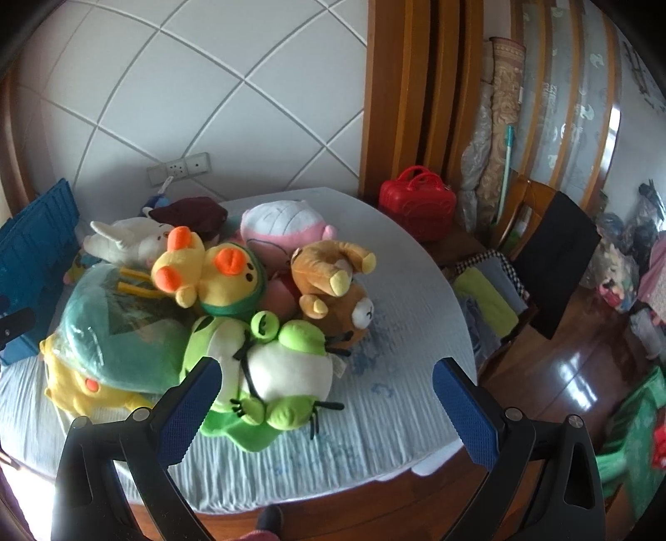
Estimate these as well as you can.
[request] In terms of distance to the camera, which is greater: the spot at x=331, y=235 or the yellow duck @ x=212, y=278?
[reply] The spot at x=331, y=235
[request] Is it the case that the green frog @ x=267, y=361 is closer to the camera than the red case @ x=416, y=203?
[reply] Yes
[request] Which of these two is further from the camera: the spot at x=369, y=503, the spot at x=267, y=440?
[reply] The spot at x=369, y=503
[request] Which is the more distant of the spot at x=255, y=96 and the spot at x=356, y=104?
[reply] The spot at x=356, y=104
[request] Tell me how far into the scene the spot at x=185, y=462 sits, measured from the camera. [centimeters]
[reply] Approximately 27.4 cm
[request] What's the distance from my viewpoint to the spot at x=348, y=398 in centimeters?
[reply] Approximately 37.3 cm
